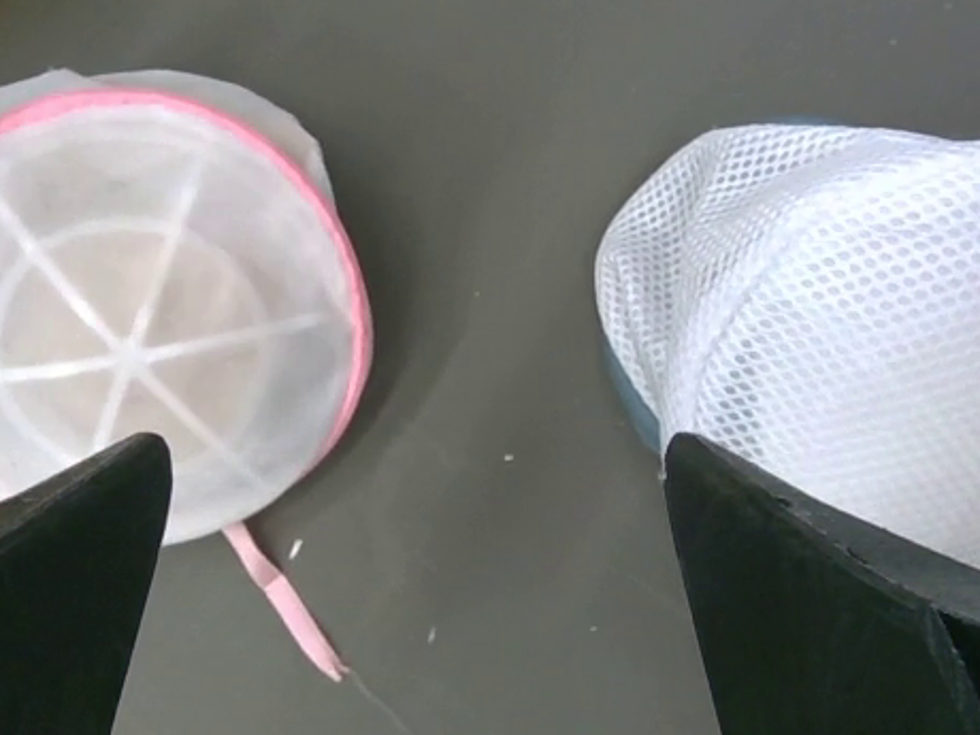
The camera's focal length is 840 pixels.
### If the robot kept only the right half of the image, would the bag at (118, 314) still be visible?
No

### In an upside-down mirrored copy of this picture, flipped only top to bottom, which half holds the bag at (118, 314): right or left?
Left

